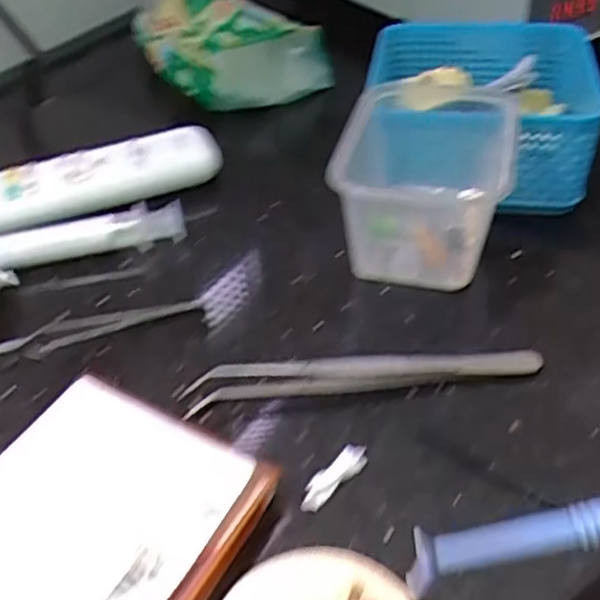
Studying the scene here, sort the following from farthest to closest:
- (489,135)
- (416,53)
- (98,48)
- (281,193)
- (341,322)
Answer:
(98,48) > (416,53) > (281,193) > (489,135) > (341,322)

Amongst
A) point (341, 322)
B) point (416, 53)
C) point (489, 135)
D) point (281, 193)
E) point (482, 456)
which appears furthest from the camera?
point (416, 53)

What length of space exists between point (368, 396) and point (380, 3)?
0.612 meters

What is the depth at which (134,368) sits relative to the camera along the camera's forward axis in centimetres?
30.2

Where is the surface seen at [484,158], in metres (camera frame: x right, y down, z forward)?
(0.098, -0.075, 0.355)

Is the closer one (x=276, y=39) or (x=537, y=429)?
(x=537, y=429)

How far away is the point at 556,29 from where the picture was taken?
0.440 metres

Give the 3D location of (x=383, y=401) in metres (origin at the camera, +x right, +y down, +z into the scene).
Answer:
(0.035, 0.042, 0.275)

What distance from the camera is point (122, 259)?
35.5 centimetres

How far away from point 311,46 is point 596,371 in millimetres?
340

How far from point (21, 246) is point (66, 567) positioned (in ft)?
0.628

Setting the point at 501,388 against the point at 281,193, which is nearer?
the point at 501,388

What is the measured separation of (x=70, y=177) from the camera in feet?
1.252

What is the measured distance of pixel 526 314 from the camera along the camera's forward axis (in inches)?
11.98

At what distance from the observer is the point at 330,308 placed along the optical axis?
1.035 ft

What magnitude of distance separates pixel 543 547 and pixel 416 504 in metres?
0.109

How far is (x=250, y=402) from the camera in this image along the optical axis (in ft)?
0.914

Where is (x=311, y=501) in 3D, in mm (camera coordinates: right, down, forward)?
(4, 73, 240)

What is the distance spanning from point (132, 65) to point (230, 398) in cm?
42.0

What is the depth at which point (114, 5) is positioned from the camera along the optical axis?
2.773 ft

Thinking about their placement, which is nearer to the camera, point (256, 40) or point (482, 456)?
point (482, 456)

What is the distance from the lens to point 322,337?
1.002 ft

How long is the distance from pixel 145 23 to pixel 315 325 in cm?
43.9
